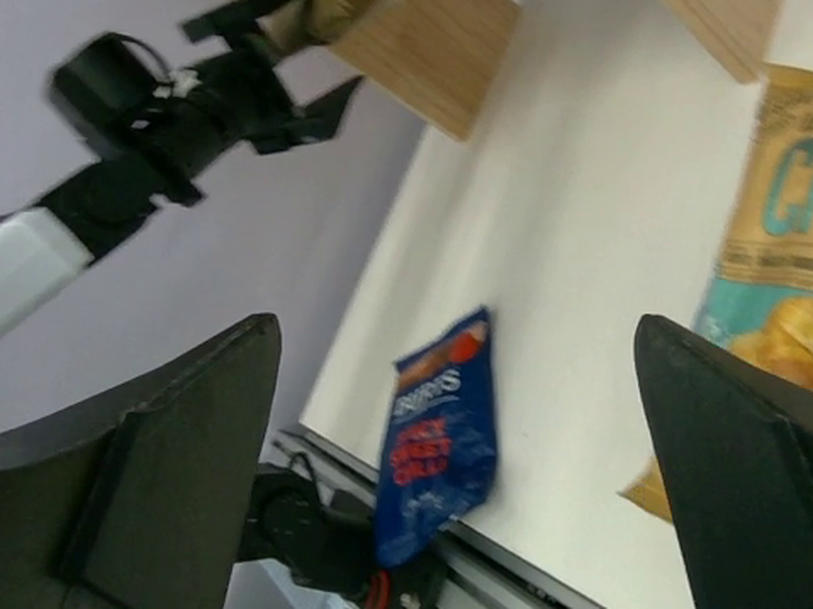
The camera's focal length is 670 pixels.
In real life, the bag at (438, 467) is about 19.1 centimeters long.
